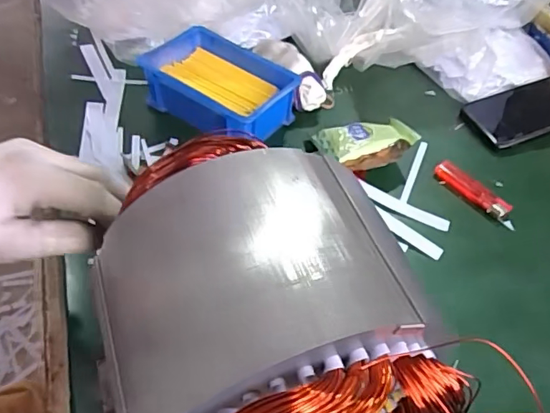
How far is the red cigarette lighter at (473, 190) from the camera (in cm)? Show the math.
Endpoints: (434, 168), (511, 225)
True span: about 9.7 cm
Apparent span = sqrt((511 - 434)^2 + (225 - 168)^2) = 96 px
Focal length: about 500 px
Depth = focal length * true span / apparent span = 500 * 9.7 / 96 = 50.5 cm
